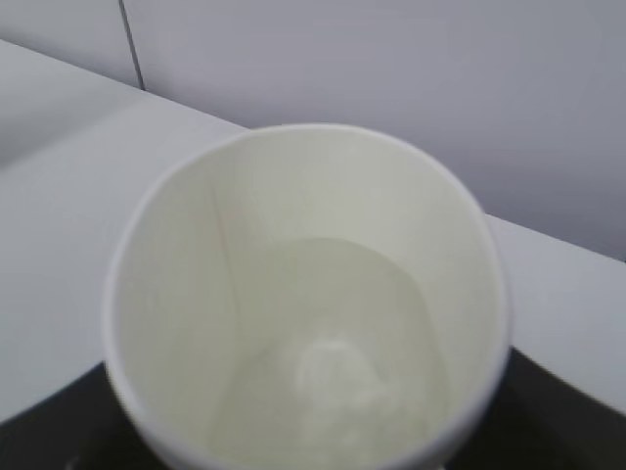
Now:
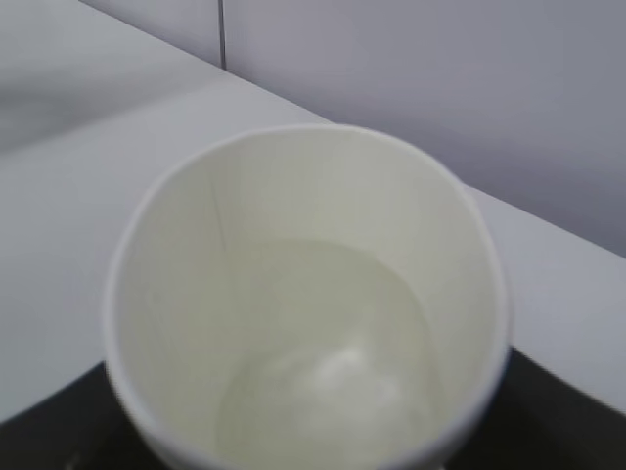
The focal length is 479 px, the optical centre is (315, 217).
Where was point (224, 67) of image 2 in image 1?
[142, 87]
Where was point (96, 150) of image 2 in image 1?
[18, 193]
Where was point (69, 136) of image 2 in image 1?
out of view
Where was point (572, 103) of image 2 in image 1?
[464, 91]
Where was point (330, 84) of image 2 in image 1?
[247, 93]
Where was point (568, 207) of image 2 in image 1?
[477, 185]
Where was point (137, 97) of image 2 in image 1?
[56, 130]
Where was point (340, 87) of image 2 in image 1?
[257, 95]
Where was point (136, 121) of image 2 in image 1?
[57, 157]
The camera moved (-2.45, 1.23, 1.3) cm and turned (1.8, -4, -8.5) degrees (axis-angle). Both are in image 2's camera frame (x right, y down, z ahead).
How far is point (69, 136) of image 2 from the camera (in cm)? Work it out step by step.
Match in image 1: out of view, so can't triangulate
Depth ≈ 33.1 cm
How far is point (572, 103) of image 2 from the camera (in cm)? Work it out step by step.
Match in image 1: (464, 91)
Lens distortion: small
With the camera's turn undone = (464, 91) rotated by (-1.8, 4, 8.5) degrees = (517, 130)
Disparity in x = 517 − 572 = -55 px
Pixels from centre = 517 − 315 = 202 px
Depth = (focal length × move right − pixels from centre × move ahead) ÷ disparity = (479 × (-2.45) − 202 × 1.3) ÷ (-55) = (-1173.55 − 262.6) ÷ (-55) = -1436.15 ÷ (-55) = 26.1 cm
